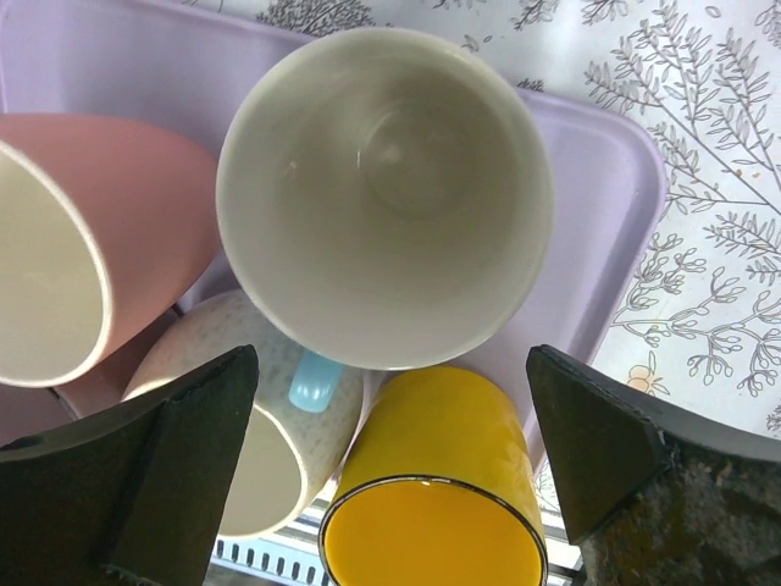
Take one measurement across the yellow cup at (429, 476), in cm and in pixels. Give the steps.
True size ≈ 7.7 cm
Opposite edges: (342, 476), (531, 476)
Apparent size = 531 − 342 = 189 px
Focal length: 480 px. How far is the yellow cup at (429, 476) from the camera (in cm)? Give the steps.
Distance from the camera = focal length × true size ÷ apparent size = 480 × 7.7 ÷ 189 = 19.6 cm
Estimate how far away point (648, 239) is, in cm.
19.8
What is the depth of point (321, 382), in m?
0.146
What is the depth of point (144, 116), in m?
0.218
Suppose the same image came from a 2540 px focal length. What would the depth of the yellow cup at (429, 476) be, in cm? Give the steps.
Distance from the camera = focal length × true size ÷ apparent size = 2540 × 7.7 ÷ 189 = 103.5 cm
